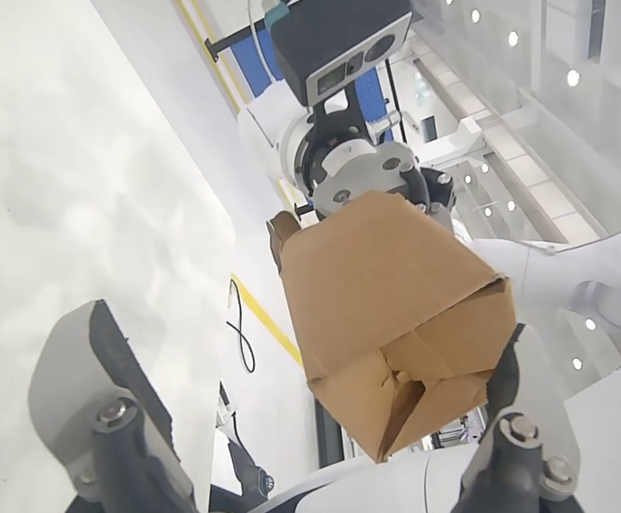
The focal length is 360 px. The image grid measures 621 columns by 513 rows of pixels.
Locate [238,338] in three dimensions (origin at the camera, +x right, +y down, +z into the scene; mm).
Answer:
(-352, 398, 1742)

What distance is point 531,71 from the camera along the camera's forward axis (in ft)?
18.01

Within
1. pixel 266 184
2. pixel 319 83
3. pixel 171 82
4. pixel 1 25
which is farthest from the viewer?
pixel 266 184

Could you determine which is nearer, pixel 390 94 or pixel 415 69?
pixel 390 94

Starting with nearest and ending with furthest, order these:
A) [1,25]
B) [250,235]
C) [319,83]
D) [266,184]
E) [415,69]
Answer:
[319,83]
[1,25]
[250,235]
[266,184]
[415,69]

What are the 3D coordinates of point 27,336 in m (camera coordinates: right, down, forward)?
(-0.185, 0.051, 0.231)

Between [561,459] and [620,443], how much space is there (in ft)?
1.08

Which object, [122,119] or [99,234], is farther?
[122,119]

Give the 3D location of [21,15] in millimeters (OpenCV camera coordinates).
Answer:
(-246, -206, 323)

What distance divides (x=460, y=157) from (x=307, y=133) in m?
6.83

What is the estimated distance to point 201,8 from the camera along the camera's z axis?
2562mm

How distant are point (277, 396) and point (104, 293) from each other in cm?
176.7

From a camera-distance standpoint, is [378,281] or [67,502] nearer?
[378,281]

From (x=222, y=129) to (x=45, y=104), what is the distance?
2.36 m

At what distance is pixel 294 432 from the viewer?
1.93 metres

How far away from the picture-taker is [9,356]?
0.707 feet

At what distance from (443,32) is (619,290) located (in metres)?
7.74

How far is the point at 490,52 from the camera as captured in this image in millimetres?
6169

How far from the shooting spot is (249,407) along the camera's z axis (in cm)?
161.3

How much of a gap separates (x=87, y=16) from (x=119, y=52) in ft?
0.16

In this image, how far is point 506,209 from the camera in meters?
5.90

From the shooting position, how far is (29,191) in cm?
27.5

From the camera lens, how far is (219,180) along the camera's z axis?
7.273 ft
